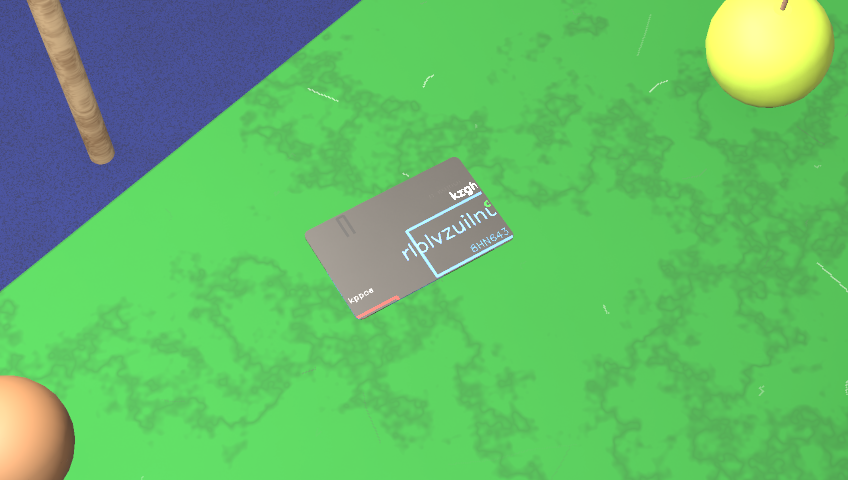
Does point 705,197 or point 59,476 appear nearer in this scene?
point 59,476

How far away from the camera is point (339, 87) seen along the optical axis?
678 mm

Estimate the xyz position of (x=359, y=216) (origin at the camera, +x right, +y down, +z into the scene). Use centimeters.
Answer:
(-3.1, -1.1, 64.0)

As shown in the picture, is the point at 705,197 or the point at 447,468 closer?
the point at 447,468

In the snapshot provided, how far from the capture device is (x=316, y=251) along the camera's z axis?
2.070ft

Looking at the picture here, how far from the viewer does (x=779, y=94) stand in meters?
0.640

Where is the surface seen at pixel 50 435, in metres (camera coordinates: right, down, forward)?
(-0.151, 0.079, 0.540)

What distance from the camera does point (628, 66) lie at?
68.5 cm

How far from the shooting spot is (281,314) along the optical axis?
61.6cm

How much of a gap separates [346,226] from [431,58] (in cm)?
10.8

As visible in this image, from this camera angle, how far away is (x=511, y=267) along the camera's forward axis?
24.72 inches

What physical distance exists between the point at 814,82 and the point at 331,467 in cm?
29.2

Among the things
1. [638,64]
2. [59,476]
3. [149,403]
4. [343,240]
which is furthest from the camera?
[638,64]

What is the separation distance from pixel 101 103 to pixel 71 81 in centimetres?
17.4

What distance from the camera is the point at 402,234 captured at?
63.6cm

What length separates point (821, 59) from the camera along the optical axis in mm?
635

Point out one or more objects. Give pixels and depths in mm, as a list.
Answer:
- card (408, 237): 635 mm

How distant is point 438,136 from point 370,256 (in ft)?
0.248
